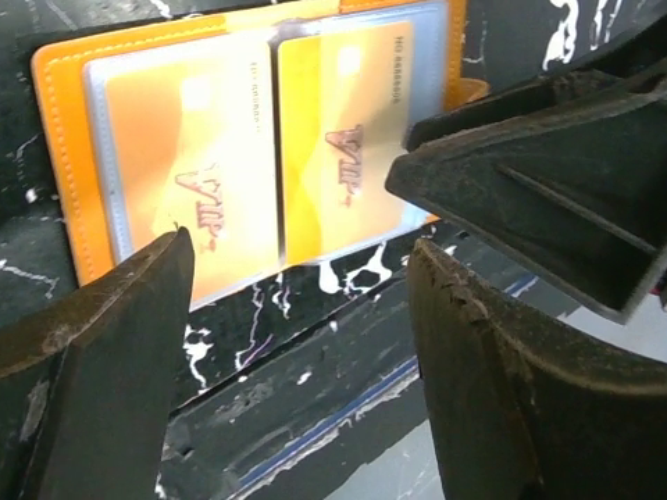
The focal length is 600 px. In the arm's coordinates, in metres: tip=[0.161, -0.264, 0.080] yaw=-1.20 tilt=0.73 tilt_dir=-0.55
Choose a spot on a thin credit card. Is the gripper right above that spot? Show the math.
Thin credit card: at (178, 97)
Where the gripper would land: (194, 164)
Error right in the picture ≈ -0.004 m
Error up in the picture ≈ 0.023 m
Picture right, in the arm's axes = (cos(yaw), sin(yaw)) = (cos(-1.20), sin(-1.20)) = (0.362, -0.932)
Picture up, in the arm's axes = (-sin(yaw), cos(yaw)) = (0.932, 0.362)
Move = error right × picture right + error up × picture up = -0.004 × (0.362, -0.932) + 0.023 × (0.932, 0.362) = (0.020, 0.012) m
Target = tip + move = (0.161, -0.264) + (0.020, 0.012) = (0.181, -0.252) m
Length of the move = √(0.020² + 0.012²) = 0.023 m
Lined up (within 0.02 m)? 0.023 ≥ 0.02, so no
